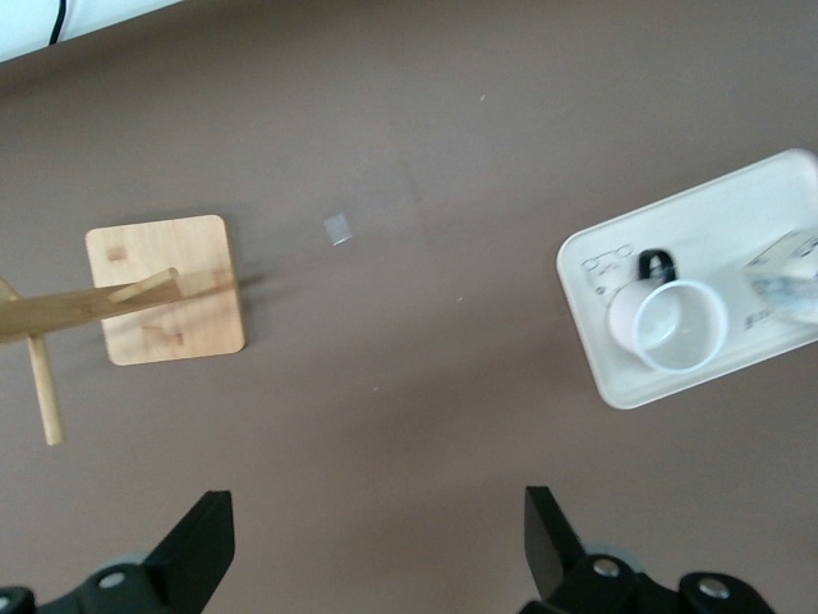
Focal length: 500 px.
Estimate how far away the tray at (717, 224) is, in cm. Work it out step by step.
Physical span ≈ 21.9 cm
Edges: (678, 195), (742, 368)
Apparent span = √((742 - 678)² + (368 - 195)²) = 184 px
Distance from the camera = focal length · physical span / apparent span = 500 · 21.9 / 184 = 59.5 cm
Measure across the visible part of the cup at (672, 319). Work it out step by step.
Physical span ≈ 11.4 cm
Edges: (625, 286), (717, 351)
Apparent span = √((717 - 625)² + (351 - 286)²) = 113 px
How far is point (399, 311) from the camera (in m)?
0.58
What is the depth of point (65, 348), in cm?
58.7
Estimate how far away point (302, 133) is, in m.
0.55
